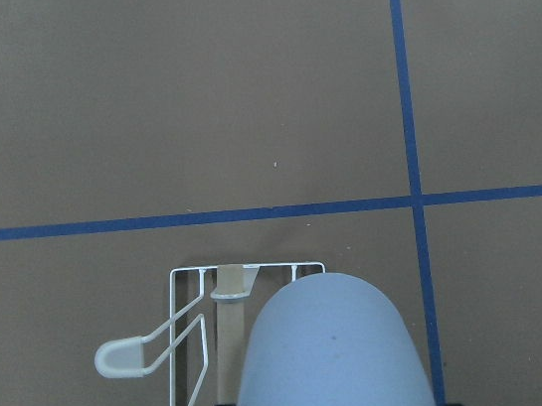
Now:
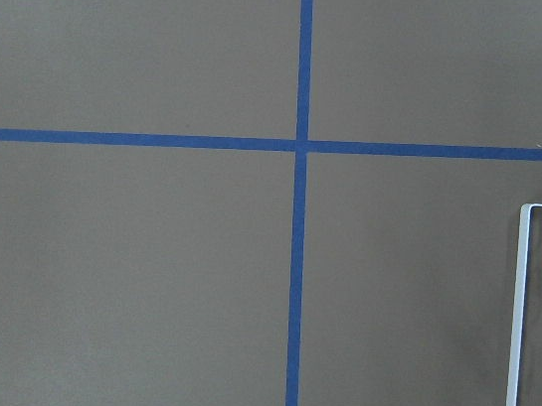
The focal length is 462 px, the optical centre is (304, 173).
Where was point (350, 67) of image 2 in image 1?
[5, 154]
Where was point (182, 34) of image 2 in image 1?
out of view
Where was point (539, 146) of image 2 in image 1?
[190, 210]
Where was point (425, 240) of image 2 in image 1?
[85, 315]
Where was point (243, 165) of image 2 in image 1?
out of view
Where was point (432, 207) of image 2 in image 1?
[90, 282]
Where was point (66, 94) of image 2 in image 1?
out of view
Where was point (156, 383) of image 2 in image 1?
out of view
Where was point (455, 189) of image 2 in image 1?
[113, 261]
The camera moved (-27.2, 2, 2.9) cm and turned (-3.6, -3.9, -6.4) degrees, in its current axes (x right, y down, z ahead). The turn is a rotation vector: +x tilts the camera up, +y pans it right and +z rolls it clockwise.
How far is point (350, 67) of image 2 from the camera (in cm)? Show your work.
In image 1: (5, 154)
Lens distortion: small
With the camera's turn undone = (5, 154) rotated by (3.6, 3.9, 6.4) degrees = (51, 96)
Parallax in x = 51 − 350 = -299 px
Pixels from centre = 51 − 304 = -253 px
Depth = (focal length × move right − pixels from centre × move ahead) / parallax = (462 × (-27.2) − (-253) × 2.9) / (-299) = (-12566.4 − (-733.7)) / (-299) = -11832.7 / (-299) = 39.6 cm
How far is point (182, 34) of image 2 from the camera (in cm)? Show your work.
In image 1: out of view, so can't triangulate
Estimated depth ≈ 40.0 cm
